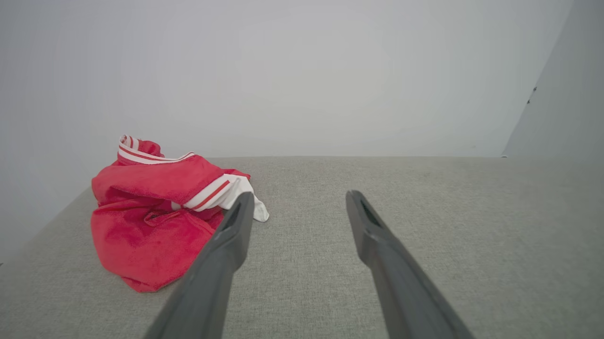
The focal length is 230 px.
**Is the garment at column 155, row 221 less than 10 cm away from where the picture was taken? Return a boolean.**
False

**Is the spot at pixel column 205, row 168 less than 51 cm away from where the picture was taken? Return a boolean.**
True

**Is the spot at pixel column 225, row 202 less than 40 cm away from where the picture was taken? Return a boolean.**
True

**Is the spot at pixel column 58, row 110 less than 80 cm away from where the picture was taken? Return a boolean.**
True

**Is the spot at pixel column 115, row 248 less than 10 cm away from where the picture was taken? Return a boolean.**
False

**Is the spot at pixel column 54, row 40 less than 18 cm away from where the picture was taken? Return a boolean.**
False

